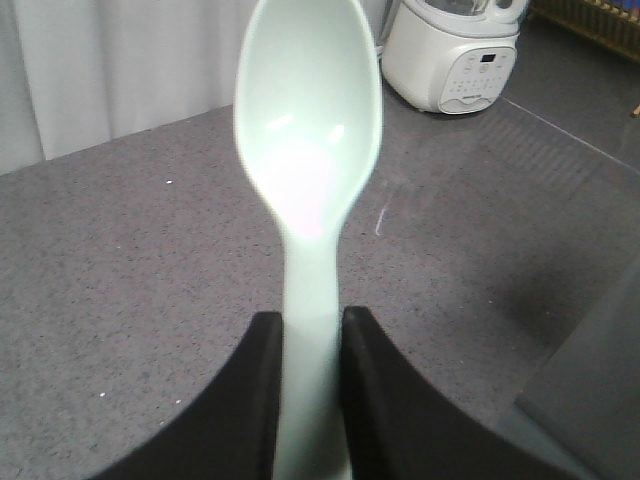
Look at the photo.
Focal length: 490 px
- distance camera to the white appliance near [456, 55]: 0.837 m
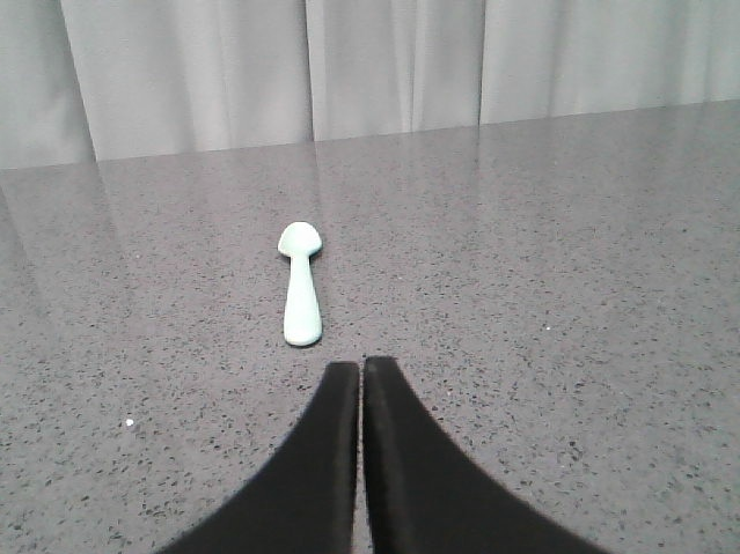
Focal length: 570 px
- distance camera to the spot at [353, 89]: 0.726 m
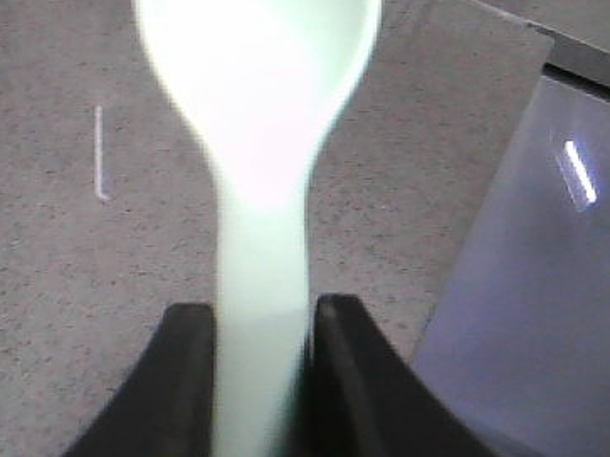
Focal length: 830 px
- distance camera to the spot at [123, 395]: 0.091 m
